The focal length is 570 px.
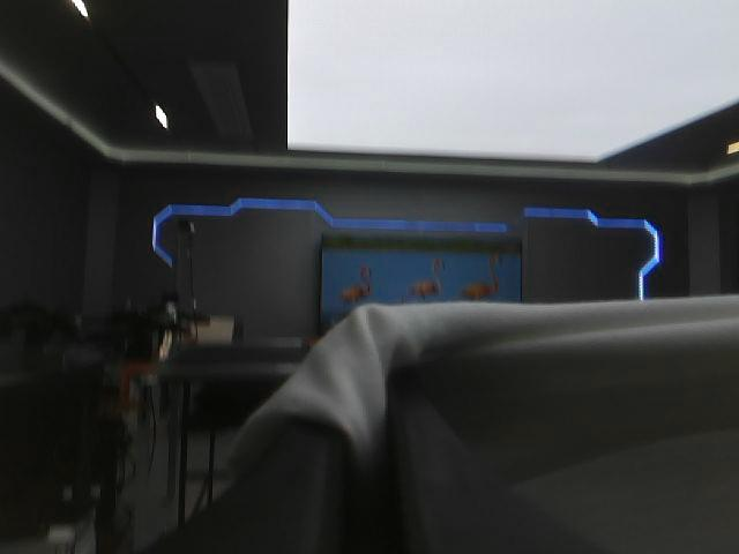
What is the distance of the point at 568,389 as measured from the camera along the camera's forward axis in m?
0.124

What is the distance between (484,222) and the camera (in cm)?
590.2

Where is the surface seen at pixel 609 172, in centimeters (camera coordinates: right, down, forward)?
(257.8, -80.5, 606.9)

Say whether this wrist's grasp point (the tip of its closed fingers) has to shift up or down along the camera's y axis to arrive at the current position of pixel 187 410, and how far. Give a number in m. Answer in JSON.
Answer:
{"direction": "down", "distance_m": 0.740}

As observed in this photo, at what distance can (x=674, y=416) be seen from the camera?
132 mm

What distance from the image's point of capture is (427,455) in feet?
0.261

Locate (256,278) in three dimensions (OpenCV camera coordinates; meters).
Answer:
(-1.011, 0.283, 5.351)

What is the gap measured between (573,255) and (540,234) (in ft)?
1.269

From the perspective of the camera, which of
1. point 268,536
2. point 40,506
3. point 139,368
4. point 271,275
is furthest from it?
point 271,275

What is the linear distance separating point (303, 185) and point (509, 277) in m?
2.276

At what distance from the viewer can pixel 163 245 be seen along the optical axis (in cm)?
536.2

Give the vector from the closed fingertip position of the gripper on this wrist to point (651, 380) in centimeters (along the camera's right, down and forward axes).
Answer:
(6.2, -0.2, 0.7)

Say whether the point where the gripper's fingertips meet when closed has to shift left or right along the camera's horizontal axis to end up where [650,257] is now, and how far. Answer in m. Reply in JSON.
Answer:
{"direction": "right", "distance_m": 2.958}

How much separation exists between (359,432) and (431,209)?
5830 mm

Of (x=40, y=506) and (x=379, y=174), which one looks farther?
(x=379, y=174)

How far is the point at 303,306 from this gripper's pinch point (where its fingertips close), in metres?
5.262

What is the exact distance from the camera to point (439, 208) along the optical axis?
5879mm

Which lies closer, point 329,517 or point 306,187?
point 329,517

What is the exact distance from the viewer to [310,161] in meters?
5.730

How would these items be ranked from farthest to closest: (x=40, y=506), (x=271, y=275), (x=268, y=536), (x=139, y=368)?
(x=271, y=275), (x=139, y=368), (x=40, y=506), (x=268, y=536)

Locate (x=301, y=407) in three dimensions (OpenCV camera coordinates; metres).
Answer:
(-0.010, 0.026, 0.093)

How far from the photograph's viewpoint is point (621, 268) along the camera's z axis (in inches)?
232.51

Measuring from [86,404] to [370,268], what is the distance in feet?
12.154

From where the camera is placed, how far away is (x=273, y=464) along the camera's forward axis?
0.077 meters

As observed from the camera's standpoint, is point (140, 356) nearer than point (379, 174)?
Yes

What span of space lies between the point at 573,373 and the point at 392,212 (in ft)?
18.707

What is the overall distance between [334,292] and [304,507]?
5450 millimetres
